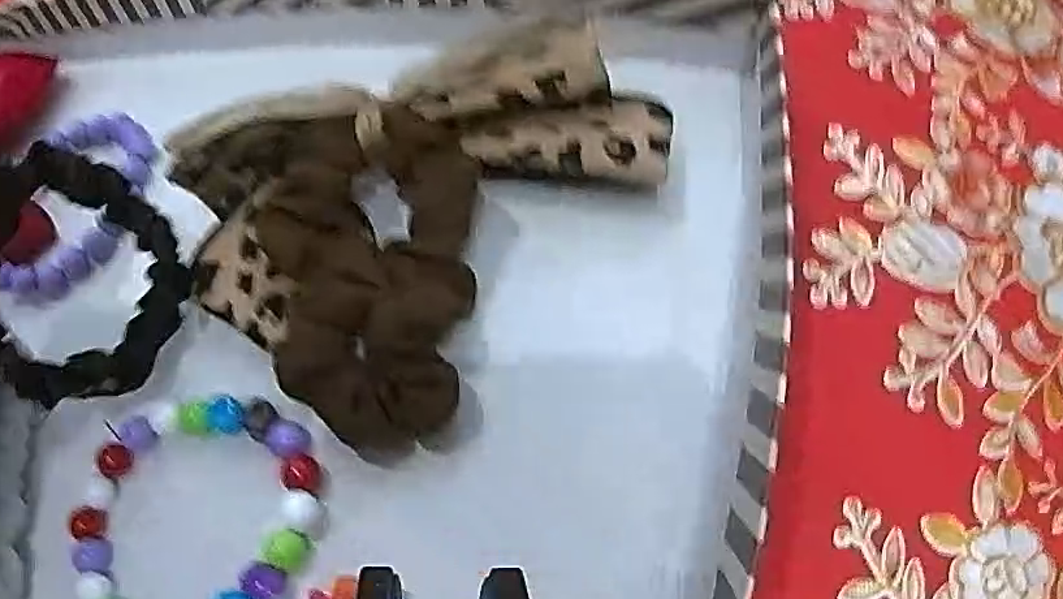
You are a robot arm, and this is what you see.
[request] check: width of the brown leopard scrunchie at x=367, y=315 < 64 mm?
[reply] yes
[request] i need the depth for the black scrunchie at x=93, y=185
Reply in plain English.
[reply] Somewhere near 179 mm.
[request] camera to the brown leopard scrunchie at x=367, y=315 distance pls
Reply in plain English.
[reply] 179 mm from the camera.
